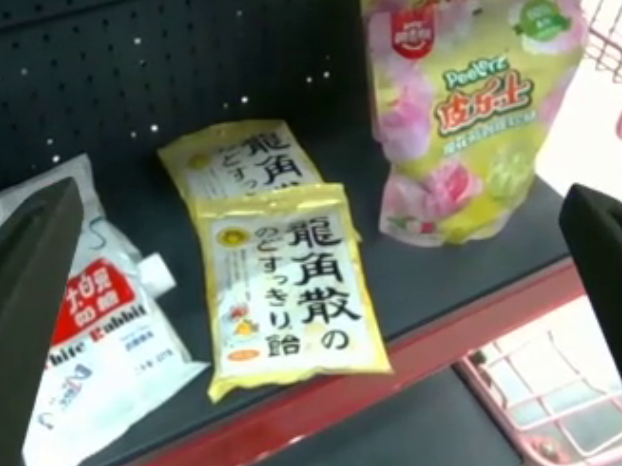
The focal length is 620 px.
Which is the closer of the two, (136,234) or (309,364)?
(309,364)

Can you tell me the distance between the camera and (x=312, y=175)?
1.914ft

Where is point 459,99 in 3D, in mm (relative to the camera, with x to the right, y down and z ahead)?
(112, -100, 476)

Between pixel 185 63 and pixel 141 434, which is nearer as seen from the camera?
pixel 141 434

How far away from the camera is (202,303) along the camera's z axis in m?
0.49

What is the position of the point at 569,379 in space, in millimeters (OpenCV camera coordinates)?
(419, 240, 1029)

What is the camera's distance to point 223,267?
19.50 inches

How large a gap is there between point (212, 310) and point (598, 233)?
386mm

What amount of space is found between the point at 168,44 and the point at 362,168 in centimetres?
21.6

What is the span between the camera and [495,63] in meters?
0.47

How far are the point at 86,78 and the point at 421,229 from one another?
320 mm

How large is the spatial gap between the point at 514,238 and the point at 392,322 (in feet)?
0.49

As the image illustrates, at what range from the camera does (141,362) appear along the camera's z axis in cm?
43.5

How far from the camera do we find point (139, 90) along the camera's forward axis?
0.56 metres

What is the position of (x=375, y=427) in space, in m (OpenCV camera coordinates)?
(0.087, 0.267, 0.853)

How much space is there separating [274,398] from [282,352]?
3.4 cm

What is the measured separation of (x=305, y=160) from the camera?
23.38 inches

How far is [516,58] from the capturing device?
1.552ft

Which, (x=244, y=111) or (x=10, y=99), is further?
(x=244, y=111)

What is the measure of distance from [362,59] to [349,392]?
0.37 m

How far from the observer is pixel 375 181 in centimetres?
60.2
